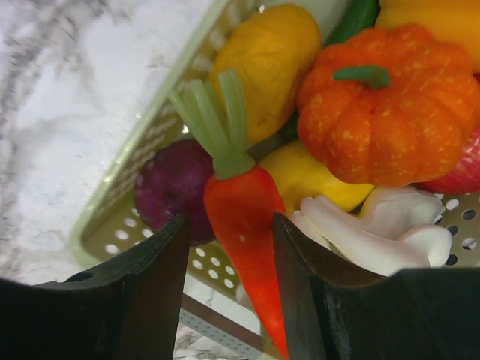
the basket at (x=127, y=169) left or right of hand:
Left.
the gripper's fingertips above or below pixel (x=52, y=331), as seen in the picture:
Above.
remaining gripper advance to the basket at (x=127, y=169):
1.3 inches.
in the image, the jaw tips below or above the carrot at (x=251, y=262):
Above.
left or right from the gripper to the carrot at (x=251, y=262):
Right.
